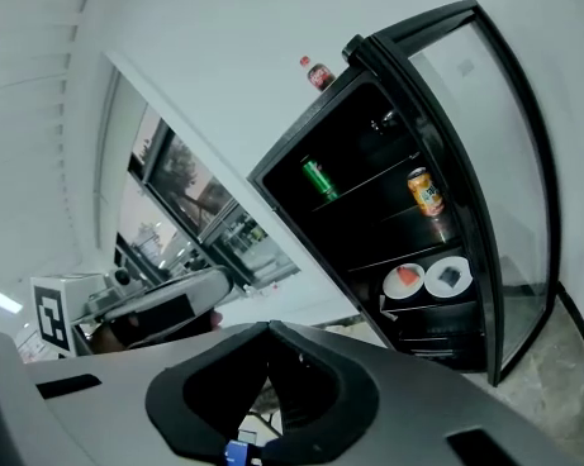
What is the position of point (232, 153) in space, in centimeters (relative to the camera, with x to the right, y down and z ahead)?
(-26.1, -35.7, 79.2)

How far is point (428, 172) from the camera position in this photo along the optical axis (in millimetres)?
394

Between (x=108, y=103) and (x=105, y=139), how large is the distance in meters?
0.386

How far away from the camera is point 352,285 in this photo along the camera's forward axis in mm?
538

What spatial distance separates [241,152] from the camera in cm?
77.7

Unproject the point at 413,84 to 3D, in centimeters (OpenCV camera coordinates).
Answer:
(14.1, -16.4, 16.6)

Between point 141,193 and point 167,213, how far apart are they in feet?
1.415

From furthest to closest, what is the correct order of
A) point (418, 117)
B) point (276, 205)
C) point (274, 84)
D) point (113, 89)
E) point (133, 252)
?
point (133, 252), point (113, 89), point (274, 84), point (276, 205), point (418, 117)

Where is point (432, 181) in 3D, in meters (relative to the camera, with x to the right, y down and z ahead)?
(0.331, -0.117, 0.395)

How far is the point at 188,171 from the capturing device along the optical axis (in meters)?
1.280

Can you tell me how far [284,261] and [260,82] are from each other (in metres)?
1.181

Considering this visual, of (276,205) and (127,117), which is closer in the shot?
(276,205)

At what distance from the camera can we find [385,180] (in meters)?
0.524

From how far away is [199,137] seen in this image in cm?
79.3

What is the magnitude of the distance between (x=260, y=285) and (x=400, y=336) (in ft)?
3.891

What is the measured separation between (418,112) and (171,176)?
5.406 ft

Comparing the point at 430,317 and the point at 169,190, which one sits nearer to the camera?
the point at 430,317

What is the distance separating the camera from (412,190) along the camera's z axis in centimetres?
43.4

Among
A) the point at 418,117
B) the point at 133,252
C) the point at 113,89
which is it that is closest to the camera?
the point at 418,117

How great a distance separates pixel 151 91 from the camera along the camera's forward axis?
0.711 m

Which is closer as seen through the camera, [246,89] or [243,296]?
[246,89]

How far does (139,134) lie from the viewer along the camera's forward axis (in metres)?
1.149

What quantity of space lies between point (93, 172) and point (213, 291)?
2.591m
